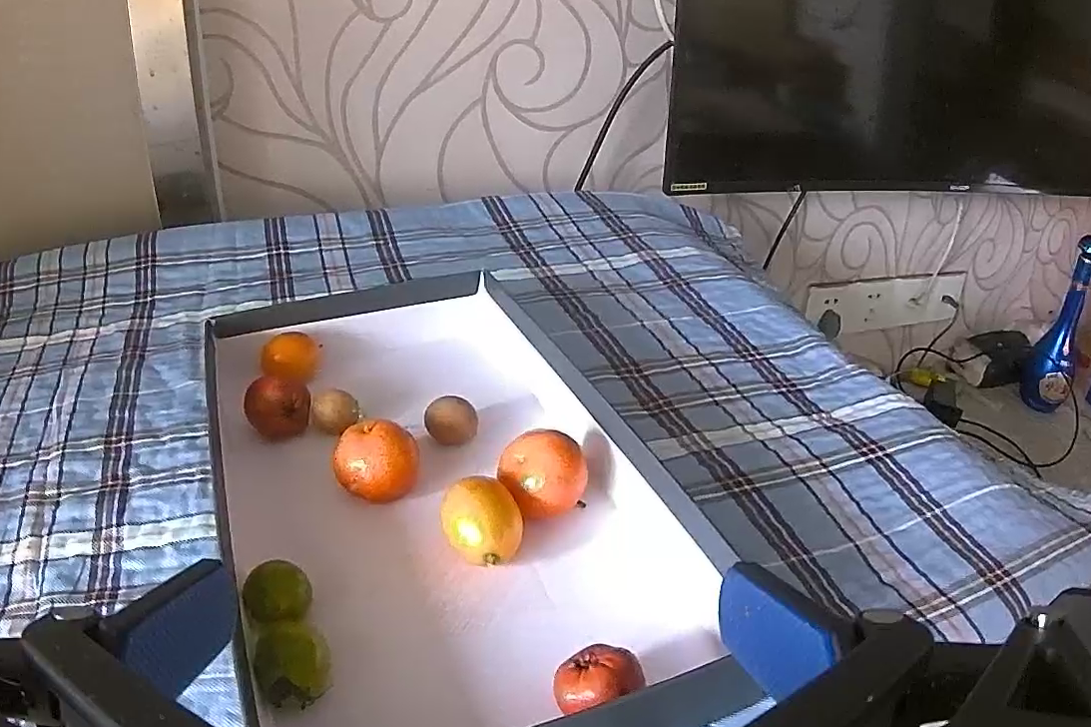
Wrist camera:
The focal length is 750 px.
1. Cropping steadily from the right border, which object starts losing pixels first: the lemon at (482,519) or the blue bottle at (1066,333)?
The blue bottle
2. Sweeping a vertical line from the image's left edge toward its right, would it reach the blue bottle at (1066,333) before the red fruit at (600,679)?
No
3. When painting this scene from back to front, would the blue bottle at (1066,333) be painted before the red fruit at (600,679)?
Yes
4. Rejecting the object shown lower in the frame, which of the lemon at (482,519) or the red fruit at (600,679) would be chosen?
The lemon
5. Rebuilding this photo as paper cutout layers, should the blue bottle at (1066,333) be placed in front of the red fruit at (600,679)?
No
